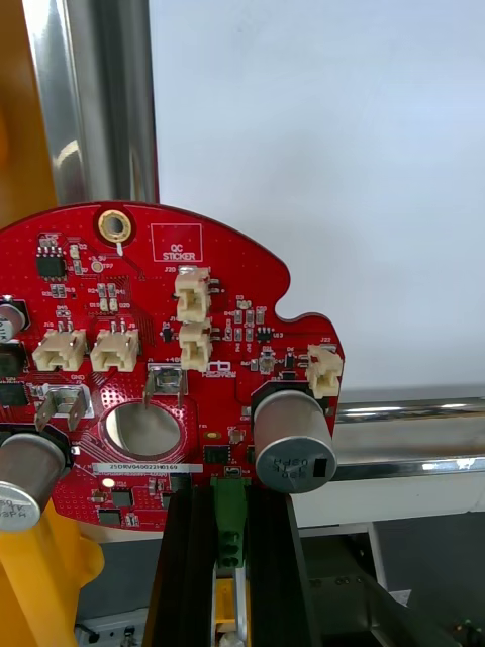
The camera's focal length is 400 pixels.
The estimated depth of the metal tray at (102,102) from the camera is 0.12 meters.
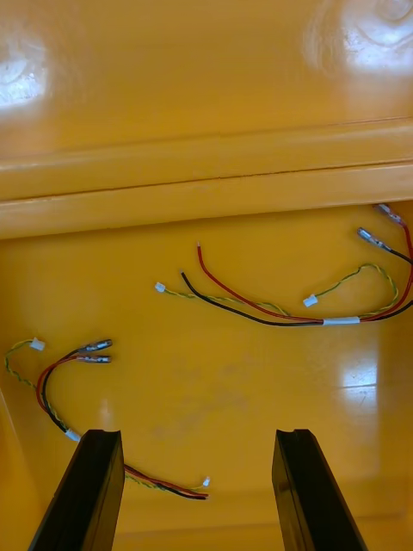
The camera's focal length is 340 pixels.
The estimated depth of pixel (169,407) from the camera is 0.24 meters.
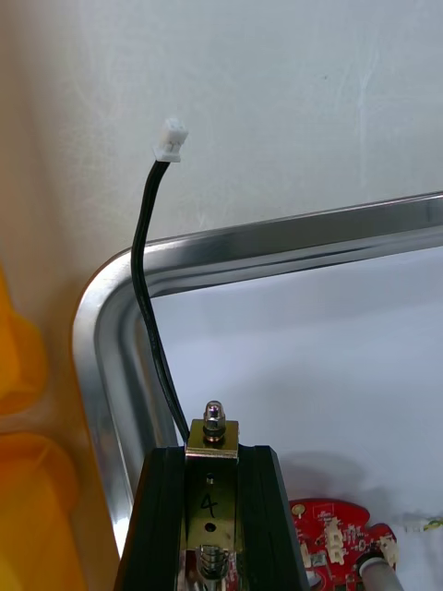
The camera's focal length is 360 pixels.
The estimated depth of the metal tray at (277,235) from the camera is 0.13 meters.
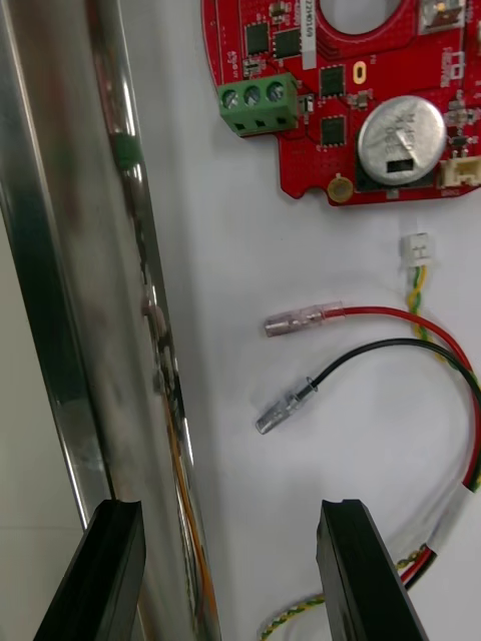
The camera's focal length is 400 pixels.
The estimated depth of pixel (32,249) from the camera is 0.09 meters.
